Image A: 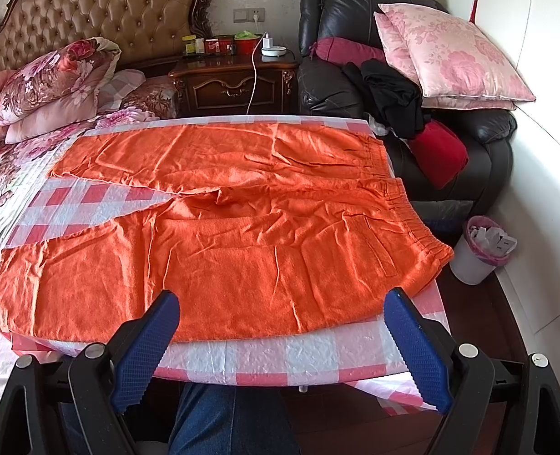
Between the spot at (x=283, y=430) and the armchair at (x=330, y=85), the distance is nine hundred twenty millimetres.
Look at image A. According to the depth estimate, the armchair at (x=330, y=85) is eight hundred twenty-eight millimetres from the camera.
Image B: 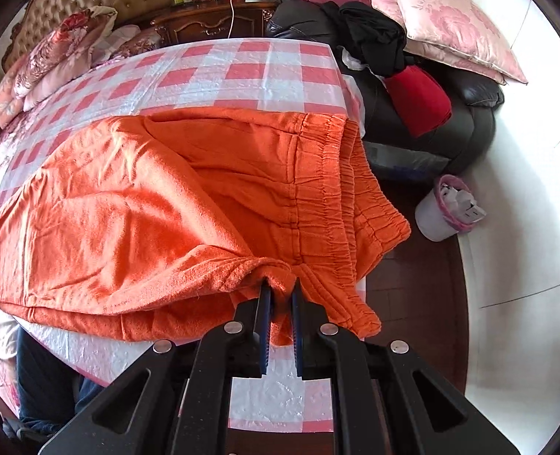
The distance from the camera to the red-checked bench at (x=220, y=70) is two hundred eighty-six millimetres.
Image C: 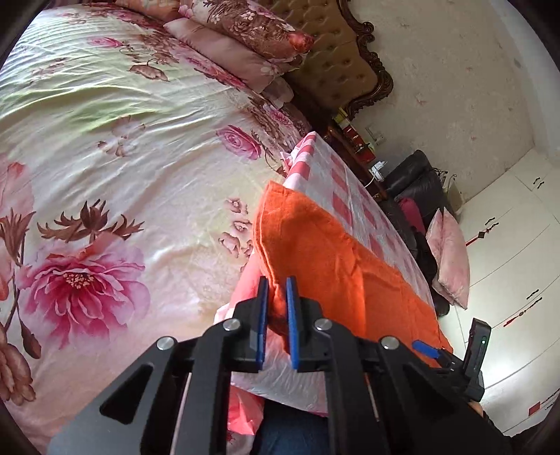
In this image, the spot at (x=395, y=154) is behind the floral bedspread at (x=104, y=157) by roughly one thousand two hundred twenty-five millimetres.
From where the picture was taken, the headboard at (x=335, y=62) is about one thousand fifty-two millimetres away.
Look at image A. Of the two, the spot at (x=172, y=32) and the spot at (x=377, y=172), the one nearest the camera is the spot at (x=377, y=172).
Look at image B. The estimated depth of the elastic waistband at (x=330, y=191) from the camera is one hundred sixty-nine millimetres.
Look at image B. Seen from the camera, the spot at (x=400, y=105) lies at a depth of five hundred three millimetres.
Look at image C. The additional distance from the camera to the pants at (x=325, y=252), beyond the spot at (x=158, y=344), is one hundred fifty-three millimetres.
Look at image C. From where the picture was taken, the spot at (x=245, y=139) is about five hundred sixteen millimetres away.
